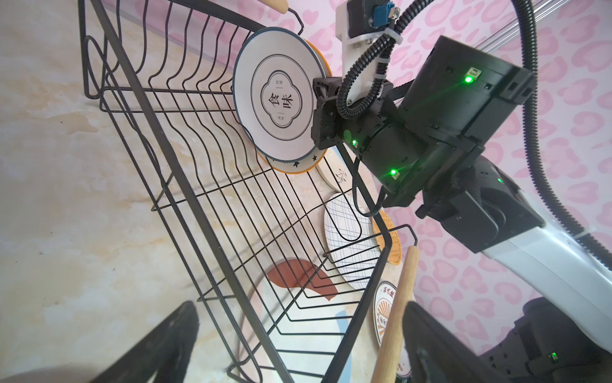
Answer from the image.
Need the vertical delta between the gripper's pointing axis and the black-rimmed plate seen at 278,99 in tool coordinates. Use a full sentence.

The up/down move of the end effector in its own frame that lines it up with the black-rimmed plate seen at 278,99 is 2.1 inches up.

Left or right of the gripper: the black-rimmed plate seen at 278,99? Use a full sentence.

The lateral correction needed for the black-rimmed plate seen at 278,99 is to the left.

Given the gripper's current pointing direction, how far ahead of the fingertips is the starred plate seen at 298,166? Use a full sentence.

Moving straight along its axis, the tool tip reaches the level of the starred plate seen at 298,166 after 12.6 inches.

How far is the black-rimmed plate seen at 278,99 in front of your fingers, counting only the gripper's forward direction? Use a full sentence.

Moving straight along its axis, the tool tip reaches the level of the black-rimmed plate seen at 278,99 after 13.7 inches.

